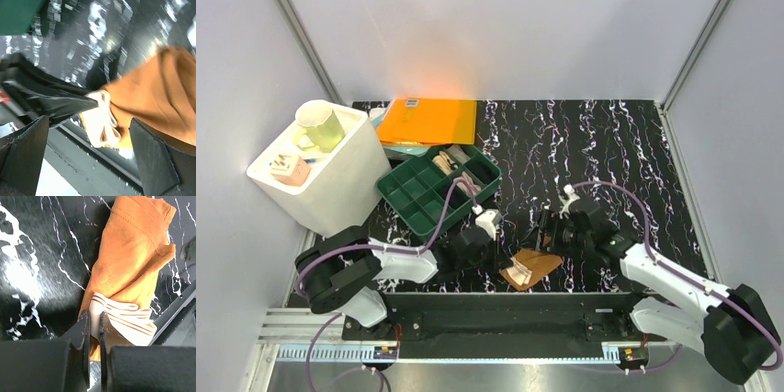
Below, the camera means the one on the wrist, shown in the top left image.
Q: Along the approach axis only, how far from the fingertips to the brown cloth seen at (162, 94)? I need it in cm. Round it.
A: ~3 centimetres.
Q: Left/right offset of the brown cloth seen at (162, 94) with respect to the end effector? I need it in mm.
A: Right 77 millimetres.
